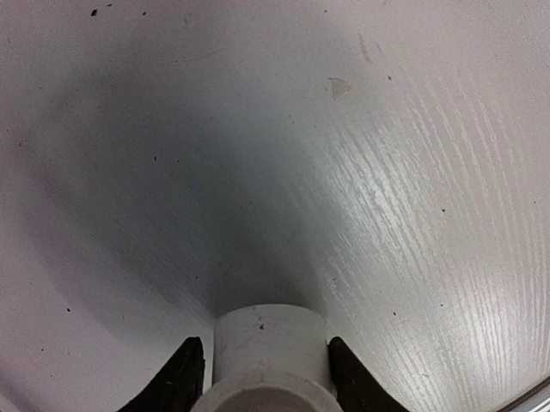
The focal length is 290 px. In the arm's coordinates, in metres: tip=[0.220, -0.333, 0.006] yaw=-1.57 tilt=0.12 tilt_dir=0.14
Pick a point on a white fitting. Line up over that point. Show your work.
White fitting: pixel (264, 336)
Where the gripper would land: (269, 332)
Error right in the image ≈ -0.001 m
Error up in the image ≈ 0.016 m
Image right, in the arm's axes = (cos(yaw), sin(yaw)) = (cos(-1.57), sin(-1.57)) = (0.001, -1.000)
Image up, in the arm's axes = (-sin(yaw), cos(yaw)) = (1.000, 0.001)
Move = error right × image right + error up × image up = -0.001 × (0.001, -1.000) + 0.016 × (1.000, 0.001) = (0.016, 0.001) m
Goal = tip + move = (0.220, -0.333) + (0.016, 0.001) = (0.236, -0.332) m
Length of the move = √(0.016² + 0.001²) = 0.016 m
Lined up before the move (within 0.02 m)? 0.016 < 0.02, so yes
